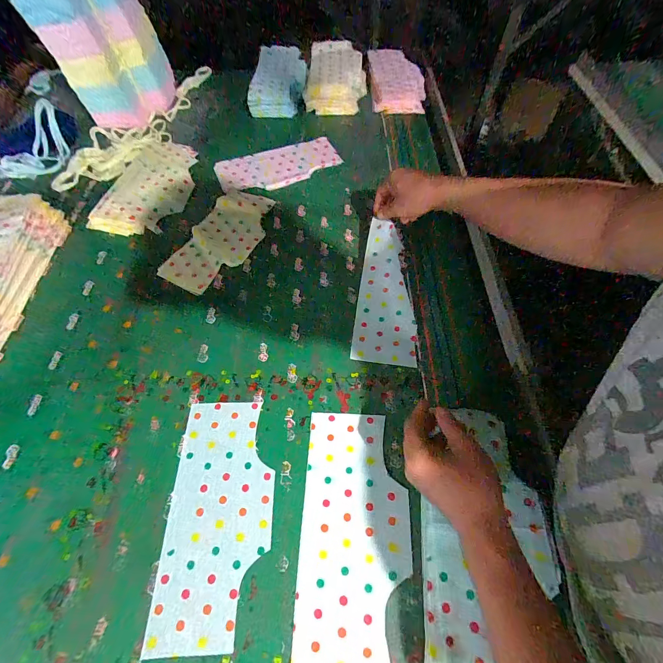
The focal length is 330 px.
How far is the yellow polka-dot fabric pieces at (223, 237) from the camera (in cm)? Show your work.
Endpoints: (262, 196), (183, 289)
Real span ≈ 25.3 cm
Span in the image = √((262 - 183)² + (289 - 196)²) = 122 px
Distance from the camera = focal length · real span / span in the image = 330 · 25.3 / 122 = 68.4 cm
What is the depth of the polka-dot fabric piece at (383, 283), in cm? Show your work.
Endpoints: (392, 222), (374, 363)
Real span ≈ 25.5 cm
Span in the image = √((392 - 374)² + (363 - 222)²) = 142 px
Distance from the camera = focal length · real span / span in the image = 330 · 25.5 / 142 = 59.3 cm
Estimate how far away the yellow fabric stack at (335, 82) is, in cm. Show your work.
Endpoints: (335, 41), (335, 115)
Real span ≈ 21.0 cm
Span in the image = 115 - 41 = 74 px
Distance from the camera = focal length · real span / span in the image = 330 · 21.0 / 74 = 93.6 cm
